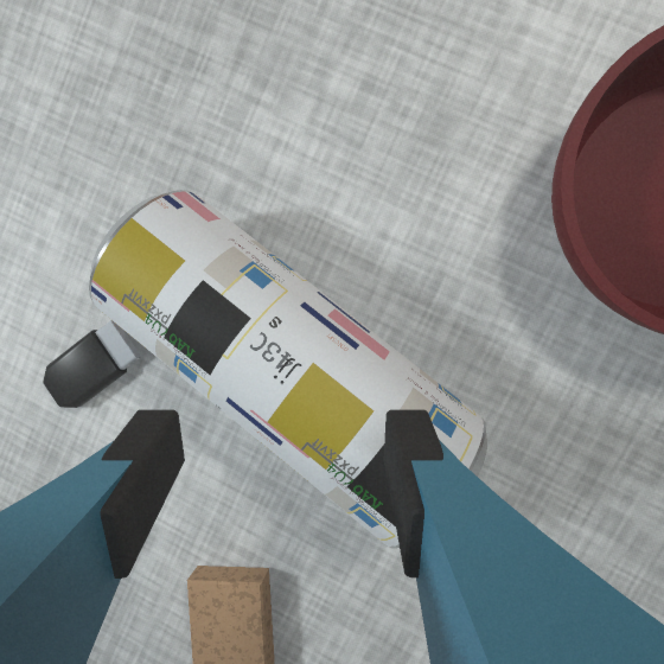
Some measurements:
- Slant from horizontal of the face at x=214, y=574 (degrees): 90°
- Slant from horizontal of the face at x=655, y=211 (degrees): 0°
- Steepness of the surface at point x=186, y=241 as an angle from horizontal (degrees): 35°
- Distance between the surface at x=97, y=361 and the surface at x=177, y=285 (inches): 3.1 in
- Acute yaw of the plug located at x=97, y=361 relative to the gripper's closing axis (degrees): 35°
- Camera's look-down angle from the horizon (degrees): 82°
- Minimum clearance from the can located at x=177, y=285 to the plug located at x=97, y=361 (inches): 0.8 in
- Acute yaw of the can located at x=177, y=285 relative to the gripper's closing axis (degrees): 38°
